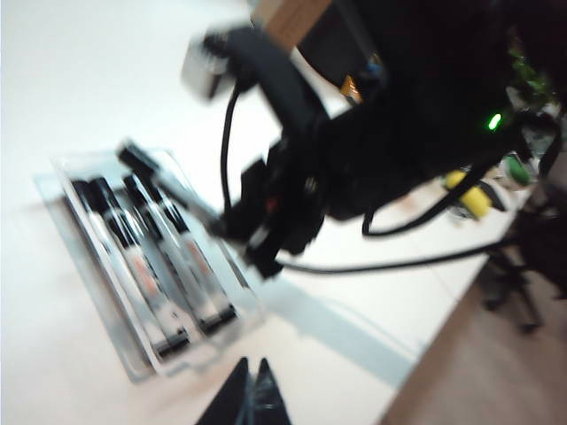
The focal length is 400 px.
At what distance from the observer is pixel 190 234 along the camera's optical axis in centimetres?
33.4

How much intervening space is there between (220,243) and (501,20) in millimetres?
259

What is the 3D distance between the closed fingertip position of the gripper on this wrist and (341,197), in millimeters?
134

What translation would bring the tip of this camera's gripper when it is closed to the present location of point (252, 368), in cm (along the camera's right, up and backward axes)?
(-2.1, -8.6, -22.6)

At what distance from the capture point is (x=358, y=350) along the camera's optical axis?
1.330ft

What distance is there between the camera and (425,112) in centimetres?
17.6

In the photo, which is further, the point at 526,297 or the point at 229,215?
the point at 526,297

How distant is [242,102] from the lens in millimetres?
536

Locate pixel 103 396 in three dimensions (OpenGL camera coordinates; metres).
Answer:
(-0.114, -0.111, -0.246)

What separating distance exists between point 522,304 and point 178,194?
277.2 cm

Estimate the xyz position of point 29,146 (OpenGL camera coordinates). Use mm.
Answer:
(-199, 51, -307)

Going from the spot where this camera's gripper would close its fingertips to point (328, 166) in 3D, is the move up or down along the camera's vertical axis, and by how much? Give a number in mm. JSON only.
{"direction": "up", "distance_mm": 63}

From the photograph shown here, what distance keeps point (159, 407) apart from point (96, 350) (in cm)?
5.5

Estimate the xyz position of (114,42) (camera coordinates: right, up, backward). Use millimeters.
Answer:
(-190, 184, -437)

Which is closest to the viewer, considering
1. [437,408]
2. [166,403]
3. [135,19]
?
[166,403]

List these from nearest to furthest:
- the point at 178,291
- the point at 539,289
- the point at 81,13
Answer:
the point at 178,291, the point at 81,13, the point at 539,289

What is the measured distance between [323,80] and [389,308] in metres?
0.470

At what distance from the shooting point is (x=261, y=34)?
0.238 m

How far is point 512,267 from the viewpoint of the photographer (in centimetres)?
239.9

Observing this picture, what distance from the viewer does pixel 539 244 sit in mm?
2358

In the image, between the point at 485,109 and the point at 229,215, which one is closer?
the point at 485,109

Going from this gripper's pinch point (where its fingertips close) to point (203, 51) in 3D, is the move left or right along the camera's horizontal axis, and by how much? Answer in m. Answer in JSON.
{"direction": "left", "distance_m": 0.037}

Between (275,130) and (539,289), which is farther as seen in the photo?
(539,289)

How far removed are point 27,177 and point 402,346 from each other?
394 mm

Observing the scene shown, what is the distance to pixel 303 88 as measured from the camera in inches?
8.74

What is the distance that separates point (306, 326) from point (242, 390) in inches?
12.04

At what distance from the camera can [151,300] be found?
0.930 ft
